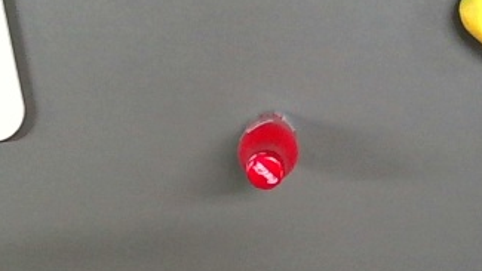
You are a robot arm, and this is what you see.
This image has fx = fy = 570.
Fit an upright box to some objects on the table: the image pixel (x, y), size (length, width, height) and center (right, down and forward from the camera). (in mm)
1. red bottle: [269, 148], [47, 45, 149], [26, 7, 526] mm

